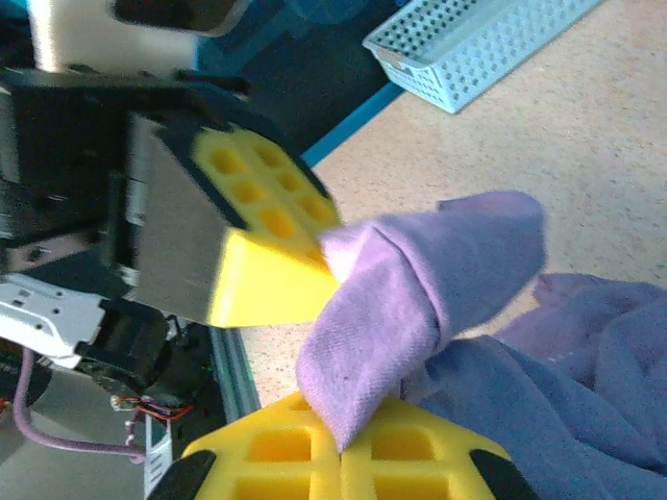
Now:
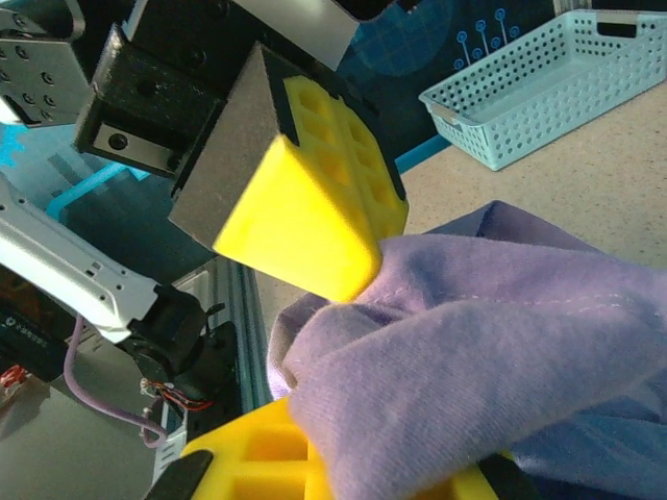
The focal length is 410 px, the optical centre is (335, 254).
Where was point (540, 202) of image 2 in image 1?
[503, 142]
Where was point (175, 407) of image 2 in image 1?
[156, 418]
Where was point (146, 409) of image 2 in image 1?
[129, 423]
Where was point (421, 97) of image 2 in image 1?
[365, 43]
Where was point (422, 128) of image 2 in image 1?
[372, 77]
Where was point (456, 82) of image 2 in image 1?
[401, 21]
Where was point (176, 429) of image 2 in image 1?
[161, 439]
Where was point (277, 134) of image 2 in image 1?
moved
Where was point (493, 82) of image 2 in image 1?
[441, 15]
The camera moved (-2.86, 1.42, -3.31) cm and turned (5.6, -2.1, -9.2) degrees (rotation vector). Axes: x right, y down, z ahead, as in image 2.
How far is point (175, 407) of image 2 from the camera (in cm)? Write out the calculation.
In image 1: (156, 418)
Lens distortion: small
Corrected for the turn = (156, 418) rotated by (-5.6, 2.1, 9.2) degrees = (139, 432)
Shift in x = 139 - 175 = -36 px
Pixels from centre = 139 - 335 = -196 px
Depth = (focal length * move right - pixels from centre * move ahead) / shift = (410 * (-2.86) - (-196) * (-3.31)) / (-36) = (-1172.6 - 648.76) / (-36) = -1821.36 / (-36) = 50.6 cm
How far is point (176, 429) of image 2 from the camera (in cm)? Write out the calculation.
In image 1: (161, 439)
Lens distortion: small
Corrected for the turn = (161, 439) rotated by (-5.6, 2.1, 9.2) degrees = (140, 455)
Shift in x = 140 - 176 = -36 px
Pixels from centre = 140 - 335 = -195 px
Depth = (focal length * move right - pixels from centre * move ahead) / shift = (410 * (-2.86) - (-195) * (-3.31)) / (-36) = (-1172.6 - 645.45) / (-36) = -1818.05 / (-36) = 50.5 cm
